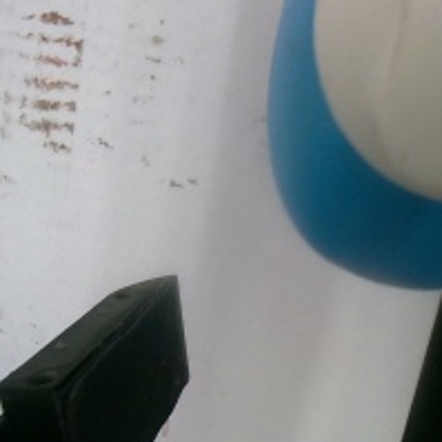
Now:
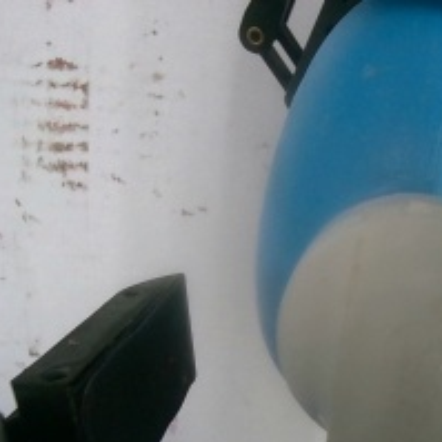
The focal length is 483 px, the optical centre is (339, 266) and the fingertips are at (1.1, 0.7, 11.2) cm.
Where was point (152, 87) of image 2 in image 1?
[150, 50]
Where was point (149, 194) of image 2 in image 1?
[137, 162]
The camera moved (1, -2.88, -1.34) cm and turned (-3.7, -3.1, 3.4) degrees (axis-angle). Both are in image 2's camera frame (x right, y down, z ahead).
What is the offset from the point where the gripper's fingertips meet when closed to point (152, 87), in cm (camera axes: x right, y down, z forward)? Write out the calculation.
Same point in image 1: (150, 50)
Lens distortion: small
Without the rotation = (150, 50) rotated by (3.7, 3.1, -3.4) degrees = (161, 27)
Disparity in y = 27 - 87 = -60 px
Pixels from centre = 27 - 266 = -239 px
Depth = (focal length * move down - pixels from centre * move ahead) / disparity = (483 * (-2.88) - (-239) * (-1.34)) / (-60) = (-1391.04 - 320.26) / (-60) = -1711.3 / (-60) = 28.5 cm
Right of the camera: about -11.2 cm
Down from the camera: about -10.7 cm
From the fingertips = (right, down, depth) - fingertips = (-11.2, -10.7, 28.5) - (1.1, 0.7, 11.2) = (-12.3, -11.4, 17.3) cm
Between the fingers? no
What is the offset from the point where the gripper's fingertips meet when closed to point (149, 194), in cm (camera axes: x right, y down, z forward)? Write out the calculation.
Same point in image 1: (137, 162)
Lens distortion: small
Without the rotation = (137, 162) rotated by (3.7, 3.1, -3.4) degrees = (158, 143)
Disparity in y = 143 - 194 = -51 px
Pixels from centre = 143 - 266 = -123 px
Depth = (focal length * move down - pixels from centre * move ahead) / disparity = (483 * (-2.88) - (-123) * (-1.34)) / (-51) = (-1391.04 - 164.82) / (-51) = -1555.86 / (-51) = 30.5 cm
Right of the camera = (x - centre x) * depth / focal length = (149 - 339) * 30.5 / 483 = -12.0 cm
Down from the camera = (y - centre y) * depth / focal length = (194 - 266) * 30.5 / 483 = -4.5 cm
From the fingertips = (right, down, depth) - fingertips = (-12.0, -4.5, 30.5) - (1.1, 0.7, 11.2) = (-13.1, -5.2, 19.3) cm
Between the fingers? no
